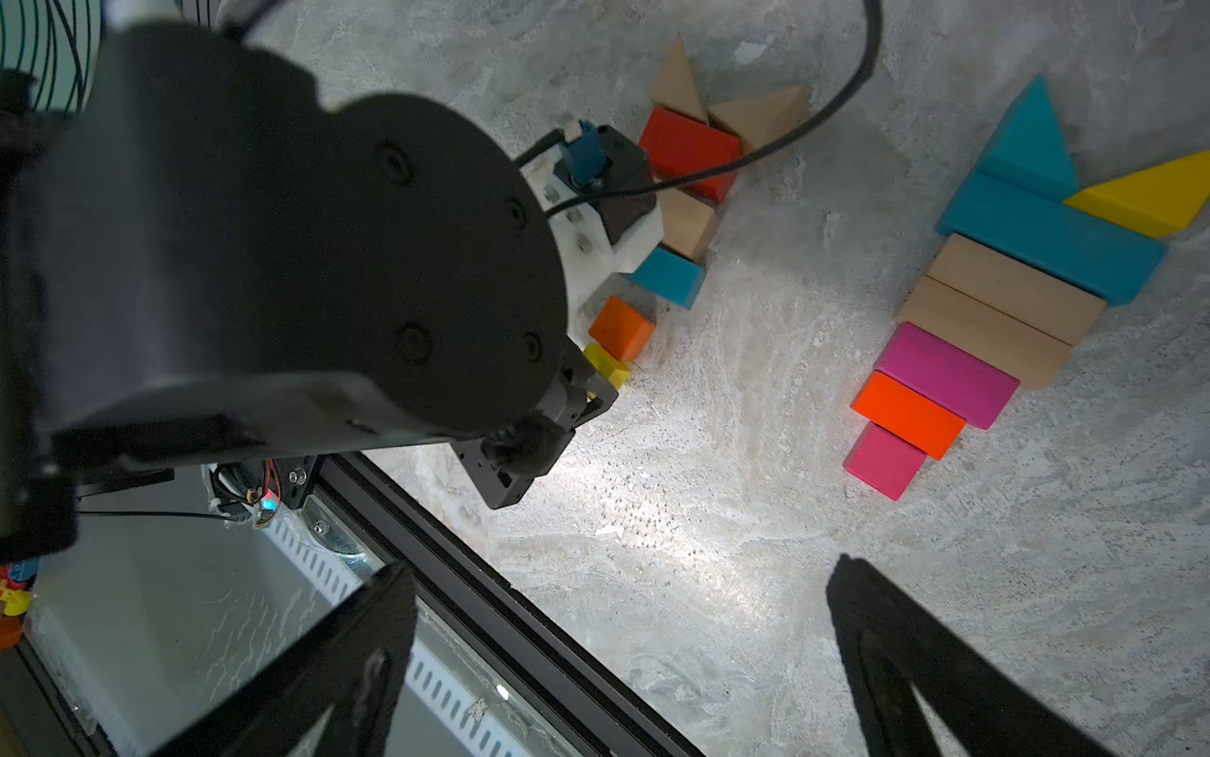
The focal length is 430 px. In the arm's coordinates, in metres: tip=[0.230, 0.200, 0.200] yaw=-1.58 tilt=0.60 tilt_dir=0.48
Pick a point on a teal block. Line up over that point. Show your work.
Teal block: at (668, 274)
Where the gripper would land: (710, 474)
Gap right in the image ≈ -0.023 m
Gap up in the image ≈ 0.121 m
Image right, in the arm's axes = (cos(yaw), sin(yaw)) = (cos(-1.58), sin(-1.58)) = (-0.009, -1.000)
Image up, in the arm's axes = (-sin(yaw), cos(yaw)) = (1.000, -0.009)
Move = gap right × image right + gap up × image up = -0.023 × (-0.009, -1.000) + 0.121 × (1.000, -0.009) = (0.121, 0.022) m
New position = tip + move = (0.230, 0.200) + (0.121, 0.022) = (0.351, 0.222) m
Distance to move = √(0.121² + 0.022²) = 0.123 m
Lined up before the move (within 0.02 m)? 0.123 ≥ 0.02, so no
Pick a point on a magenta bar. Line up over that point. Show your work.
Magenta bar: at (946, 374)
Where the gripper would land: (710, 474)
Gap right in the image ≈ 0.127 m
Gap up in the image ≈ 0.059 m
Image right, in the arm's axes = (cos(yaw), sin(yaw)) = (cos(-1.58), sin(-1.58)) = (-0.009, -1.000)
Image up, in the arm's axes = (-sin(yaw), cos(yaw)) = (1.000, -0.009)
Move = gap right × image right + gap up × image up = 0.127 × (-0.009, -1.000) + 0.059 × (1.000, -0.009) = (0.058, -0.128) m
New position = tip + move = (0.230, 0.200) + (0.058, -0.128) = (0.288, 0.072) m
Distance to move = √(0.058² + (-0.128)²) = 0.141 m
Lined up before the move (within 0.02 m)? 0.141 ≥ 0.02, so no
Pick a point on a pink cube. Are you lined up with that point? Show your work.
Pink cube: at (883, 458)
Where the gripper would land: (710, 474)
Gap right in the image ≈ 0.098 m
Gap up in the image ≈ 0.016 m
Image right, in the arm's axes = (cos(yaw), sin(yaw)) = (cos(-1.58), sin(-1.58)) = (-0.009, -1.000)
Image up, in the arm's axes = (-sin(yaw), cos(yaw)) = (1.000, -0.009)
Move = gap right × image right + gap up × image up = 0.098 × (-0.009, -1.000) + 0.016 × (1.000, -0.009) = (0.015, -0.098) m
New position = tip + move = (0.230, 0.200) + (0.015, -0.098) = (0.245, 0.102) m
Distance to move = √(0.015² + (-0.098)²) = 0.099 m
Lined up (within 0.02 m)? 0.099 ≥ 0.02, so no
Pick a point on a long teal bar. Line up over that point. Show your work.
Long teal bar: at (1054, 236)
Where the gripper would land: (710, 474)
Gap right in the image ≈ 0.175 m
Gap up in the image ≈ 0.125 m
Image right, in the arm's axes = (cos(yaw), sin(yaw)) = (cos(-1.58), sin(-1.58)) = (-0.009, -1.000)
Image up, in the arm's axes = (-sin(yaw), cos(yaw)) = (1.000, -0.009)
Move = gap right × image right + gap up × image up = 0.175 × (-0.009, -1.000) + 0.125 × (1.000, -0.009) = (0.123, -0.176) m
New position = tip + move = (0.230, 0.200) + (0.123, -0.176) = (0.353, 0.024) m
Distance to move = √(0.123² + (-0.176)²) = 0.215 m
Lined up before the move (within 0.02 m)? 0.215 ≥ 0.02, so no
